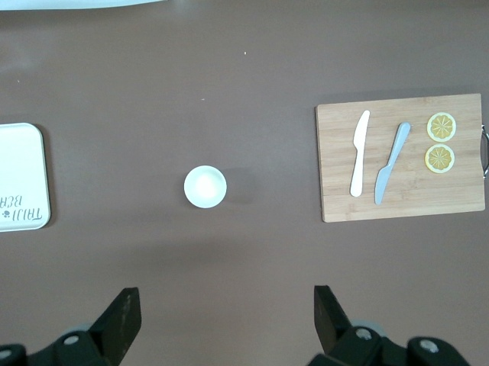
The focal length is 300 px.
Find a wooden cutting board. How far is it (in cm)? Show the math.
Pixel: (416, 191)
Opposite edges: (397, 99), (406, 216)
Size in pixels = sqrt((406 - 397)**2 + (216 - 99)**2) = 117 px
Physical size ~ 23.7 cm
Distance from the camera = focal length * physical size / size in pixels = 300 * 23.7 / 117 = 60.8 cm
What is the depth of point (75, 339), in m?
0.103
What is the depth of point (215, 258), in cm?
61.8
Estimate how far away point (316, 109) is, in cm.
59.2
